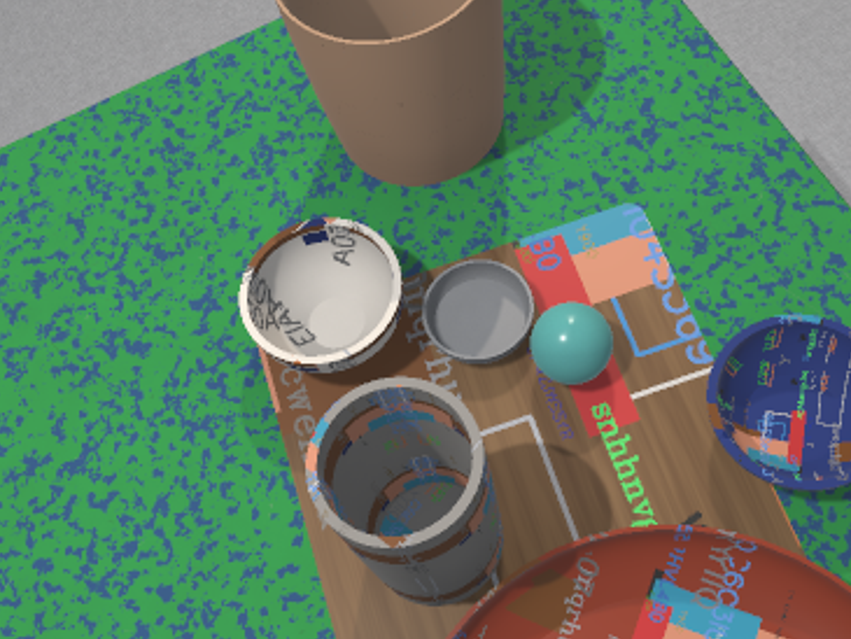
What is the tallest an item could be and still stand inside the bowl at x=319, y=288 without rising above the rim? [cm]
Approx. 3.9 cm.
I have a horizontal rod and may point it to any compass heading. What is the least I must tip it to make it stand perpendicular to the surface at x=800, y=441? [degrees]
Approx. 90°.
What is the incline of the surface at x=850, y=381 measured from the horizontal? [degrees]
Approx. 48°.
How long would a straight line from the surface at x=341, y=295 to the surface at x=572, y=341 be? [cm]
Approx. 14.4 cm.
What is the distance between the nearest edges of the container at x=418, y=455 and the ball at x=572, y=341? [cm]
Approx. 6.5 cm.
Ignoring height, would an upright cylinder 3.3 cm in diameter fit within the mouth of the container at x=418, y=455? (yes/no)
Yes.
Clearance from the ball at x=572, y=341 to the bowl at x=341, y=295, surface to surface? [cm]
Approx. 7.0 cm.
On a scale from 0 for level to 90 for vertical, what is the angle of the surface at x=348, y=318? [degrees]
Approx. 0°.
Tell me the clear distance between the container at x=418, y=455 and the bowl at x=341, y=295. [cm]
Approx. 6.0 cm.
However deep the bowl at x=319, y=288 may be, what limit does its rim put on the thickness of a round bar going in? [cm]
Approx. 7.8 cm.
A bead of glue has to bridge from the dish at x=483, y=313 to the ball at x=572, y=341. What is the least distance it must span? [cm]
Approx. 0.5 cm.
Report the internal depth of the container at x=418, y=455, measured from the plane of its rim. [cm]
Approx. 12.2 cm.
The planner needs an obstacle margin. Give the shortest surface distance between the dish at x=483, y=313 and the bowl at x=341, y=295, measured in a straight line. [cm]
Approx. 1.2 cm.
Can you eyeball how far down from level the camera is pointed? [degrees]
Approx. 62°.
